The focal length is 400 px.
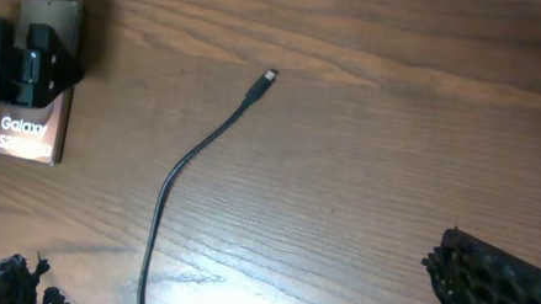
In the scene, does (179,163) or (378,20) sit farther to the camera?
(179,163)

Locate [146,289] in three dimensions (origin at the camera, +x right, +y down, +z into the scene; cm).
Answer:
(-10.9, 12.0, 34.2)

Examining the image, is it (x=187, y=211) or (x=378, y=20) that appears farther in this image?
(x=187, y=211)

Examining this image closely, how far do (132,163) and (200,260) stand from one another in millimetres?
104

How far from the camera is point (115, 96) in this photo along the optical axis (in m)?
0.35

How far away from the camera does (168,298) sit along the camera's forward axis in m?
0.34

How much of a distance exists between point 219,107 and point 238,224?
0.323 feet

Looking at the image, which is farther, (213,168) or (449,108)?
(213,168)

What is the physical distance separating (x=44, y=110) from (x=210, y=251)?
0.20m

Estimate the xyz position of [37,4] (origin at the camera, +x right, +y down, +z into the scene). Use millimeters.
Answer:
(-222, -141, 350)

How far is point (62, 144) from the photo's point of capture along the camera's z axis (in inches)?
14.23

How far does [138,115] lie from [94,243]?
0.408ft

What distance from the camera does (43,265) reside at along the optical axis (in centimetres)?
35.5

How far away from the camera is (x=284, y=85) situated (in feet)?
1.07

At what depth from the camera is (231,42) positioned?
336mm

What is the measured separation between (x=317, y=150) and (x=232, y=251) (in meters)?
0.11

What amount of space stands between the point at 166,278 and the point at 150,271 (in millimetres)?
16

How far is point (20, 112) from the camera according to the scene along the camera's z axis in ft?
1.15

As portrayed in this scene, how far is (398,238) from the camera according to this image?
1.016ft

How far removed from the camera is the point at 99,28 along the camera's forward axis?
360 mm

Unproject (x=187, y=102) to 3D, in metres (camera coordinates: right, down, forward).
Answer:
(-0.072, -0.043, 0.341)
